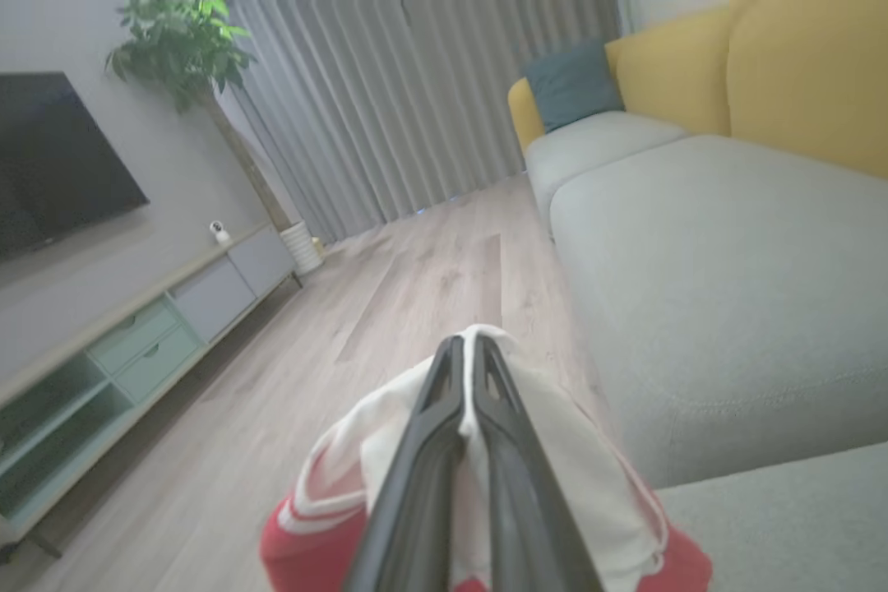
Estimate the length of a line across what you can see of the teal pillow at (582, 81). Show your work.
Real size ≈ 43.0 cm
Edge pixels: (535, 97), (610, 73)
Size in pixels = √((610 - 535)² + (97 - 73)²) = 79 px
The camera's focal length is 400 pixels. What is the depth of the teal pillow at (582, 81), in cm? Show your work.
Depth = focal length · real size / size in pixels = 400 · 43.0 / 79 = 217.7 cm
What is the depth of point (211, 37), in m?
2.465
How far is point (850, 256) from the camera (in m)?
0.508
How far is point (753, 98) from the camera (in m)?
1.075
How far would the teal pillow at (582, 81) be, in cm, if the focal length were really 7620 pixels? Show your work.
Depth = focal length · real size / size in pixels = 7620 · 43.0 / 79 = 4147.6 cm
